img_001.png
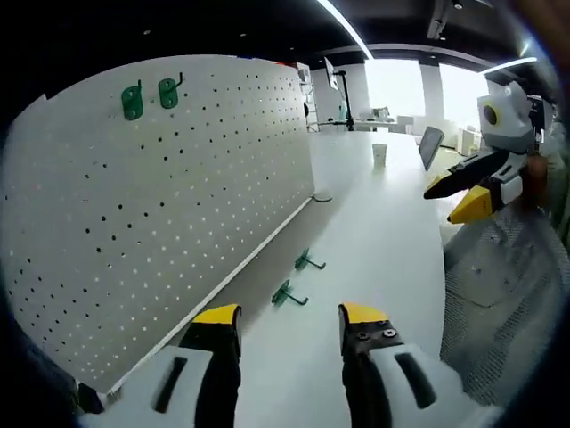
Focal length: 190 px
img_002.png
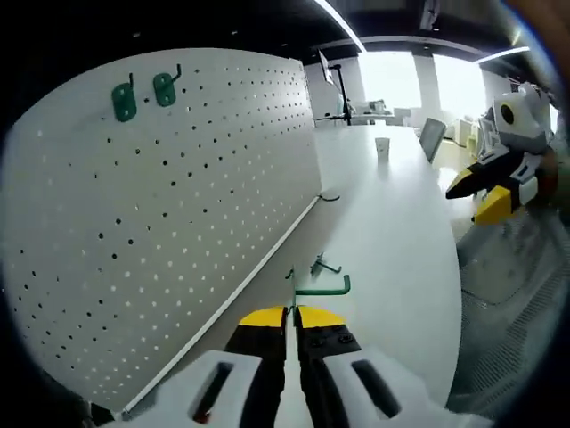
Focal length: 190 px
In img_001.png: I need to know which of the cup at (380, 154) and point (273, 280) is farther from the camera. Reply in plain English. The farther one is the cup at (380, 154).
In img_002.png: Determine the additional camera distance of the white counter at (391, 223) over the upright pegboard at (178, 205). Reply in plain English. The white counter at (391, 223) is farther by 169 mm.
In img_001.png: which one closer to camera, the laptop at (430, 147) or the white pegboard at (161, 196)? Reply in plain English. The white pegboard is closer to the camera.
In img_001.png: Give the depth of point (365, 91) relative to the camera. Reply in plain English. Roughly 4049 mm.
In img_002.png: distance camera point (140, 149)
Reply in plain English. About 138 mm from the camera.
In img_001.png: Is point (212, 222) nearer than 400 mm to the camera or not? Yes
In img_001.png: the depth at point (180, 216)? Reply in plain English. 222 mm, roughly.
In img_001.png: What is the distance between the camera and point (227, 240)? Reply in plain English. Maybe 300 mm.
